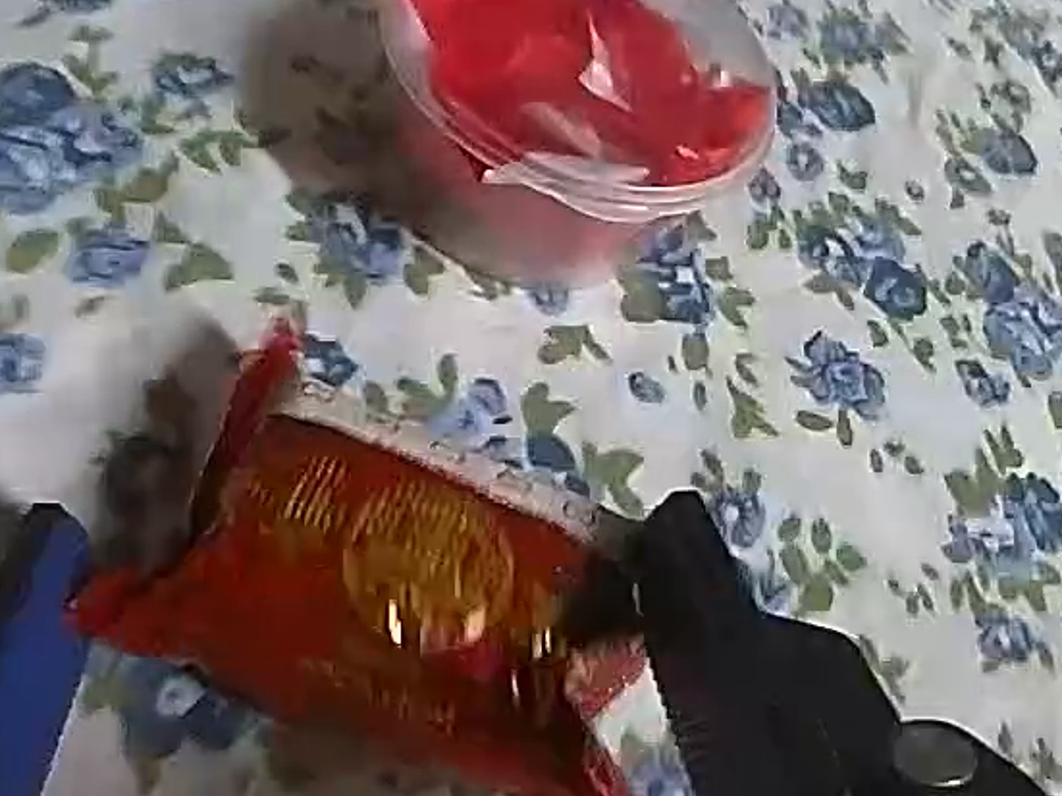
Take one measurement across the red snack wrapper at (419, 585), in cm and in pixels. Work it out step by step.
Real size ~ 3.0 cm
Endpoints: (351, 741), (468, 476)
Size in the image = sqrt((468 - 351)**2 + (741 - 476)**2) = 290 px
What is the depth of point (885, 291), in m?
0.183
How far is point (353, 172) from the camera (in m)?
0.174
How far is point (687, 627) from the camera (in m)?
0.097
